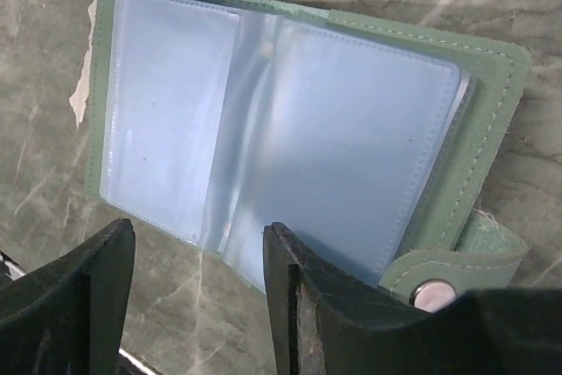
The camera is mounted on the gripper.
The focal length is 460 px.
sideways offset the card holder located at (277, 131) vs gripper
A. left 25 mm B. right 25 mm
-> B. right 25 mm
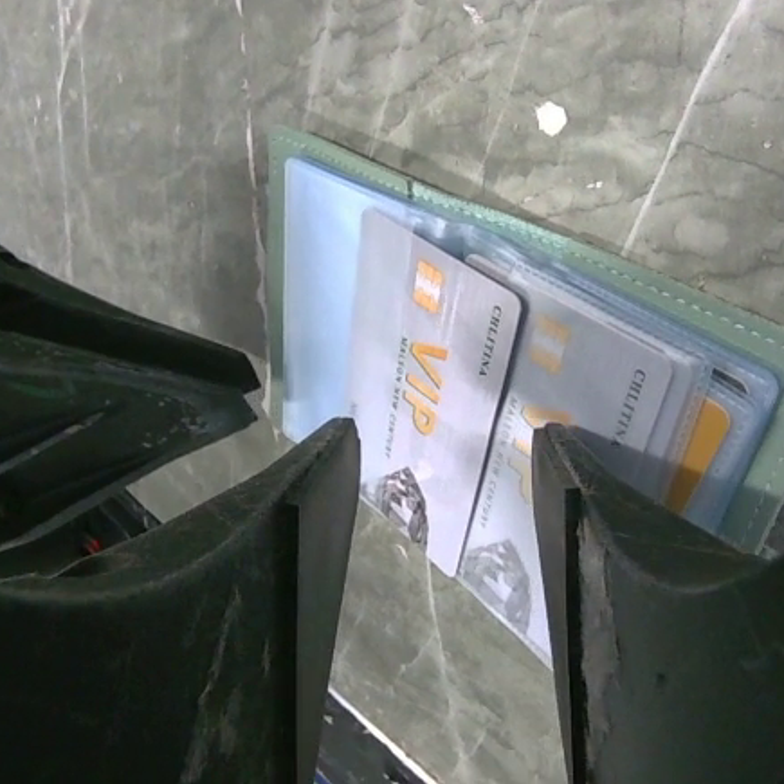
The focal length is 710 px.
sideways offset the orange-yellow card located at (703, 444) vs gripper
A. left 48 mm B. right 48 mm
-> B. right 48 mm
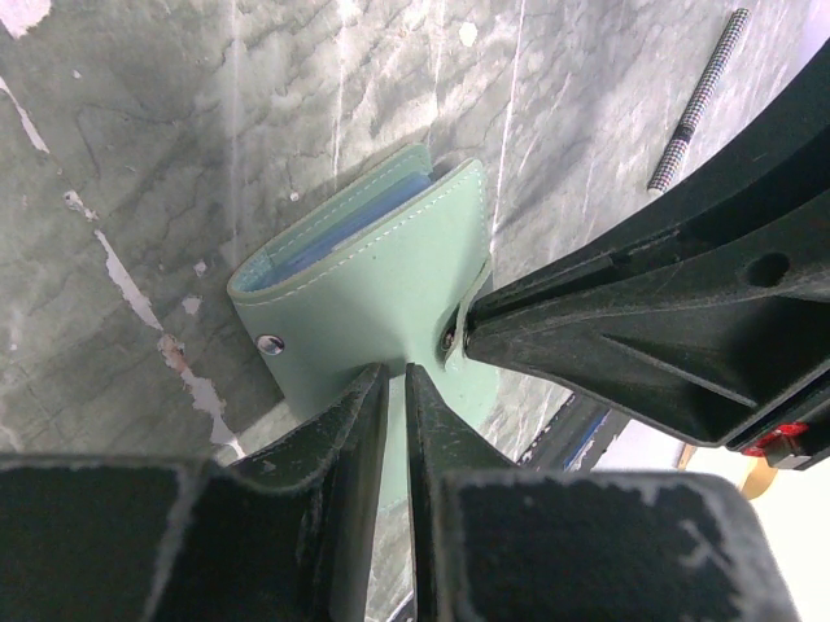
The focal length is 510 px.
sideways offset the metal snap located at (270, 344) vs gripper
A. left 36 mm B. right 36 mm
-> A. left 36 mm
